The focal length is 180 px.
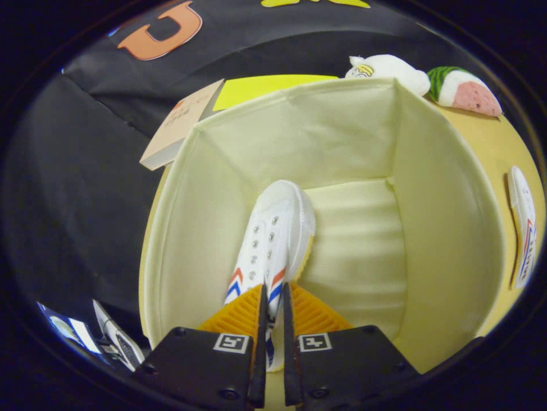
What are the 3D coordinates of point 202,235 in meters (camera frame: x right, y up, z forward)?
(-0.062, -0.030, 0.150)

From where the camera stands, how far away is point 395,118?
122mm

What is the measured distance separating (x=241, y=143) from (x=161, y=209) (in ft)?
0.343

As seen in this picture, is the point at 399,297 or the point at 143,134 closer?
the point at 399,297

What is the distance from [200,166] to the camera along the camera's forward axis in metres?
0.158

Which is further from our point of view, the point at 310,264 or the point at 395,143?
the point at 310,264

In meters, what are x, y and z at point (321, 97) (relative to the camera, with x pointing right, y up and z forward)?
(0.038, 0.100, 0.120)

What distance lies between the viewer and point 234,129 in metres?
0.156

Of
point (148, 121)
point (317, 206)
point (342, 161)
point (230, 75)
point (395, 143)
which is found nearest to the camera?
point (395, 143)

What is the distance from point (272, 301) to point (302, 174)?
160 millimetres

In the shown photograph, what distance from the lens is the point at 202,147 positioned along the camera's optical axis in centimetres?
16.0

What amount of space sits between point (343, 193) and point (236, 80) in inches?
14.34

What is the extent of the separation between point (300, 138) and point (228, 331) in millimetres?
183

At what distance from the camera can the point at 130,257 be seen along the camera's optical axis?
617 mm

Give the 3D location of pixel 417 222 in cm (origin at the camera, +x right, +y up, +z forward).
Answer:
(13.5, -1.8, 13.2)

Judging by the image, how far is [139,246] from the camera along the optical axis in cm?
66.4

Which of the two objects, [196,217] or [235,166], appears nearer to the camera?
[196,217]

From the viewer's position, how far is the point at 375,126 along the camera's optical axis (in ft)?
0.459

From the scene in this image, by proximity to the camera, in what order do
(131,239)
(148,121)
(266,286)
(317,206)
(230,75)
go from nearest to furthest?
(266,286)
(317,206)
(230,75)
(148,121)
(131,239)

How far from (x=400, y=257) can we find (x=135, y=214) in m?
0.898

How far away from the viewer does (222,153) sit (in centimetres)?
18.2

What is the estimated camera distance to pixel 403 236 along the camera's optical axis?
6.84 inches

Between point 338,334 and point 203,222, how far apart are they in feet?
0.461
